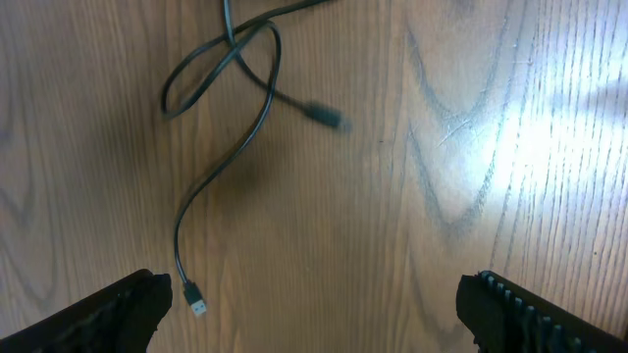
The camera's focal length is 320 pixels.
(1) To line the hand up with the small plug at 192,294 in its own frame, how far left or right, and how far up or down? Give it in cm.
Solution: Shift 13.5 cm left and 19.6 cm down.
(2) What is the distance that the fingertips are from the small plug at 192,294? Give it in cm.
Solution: Estimated at 30.0 cm.
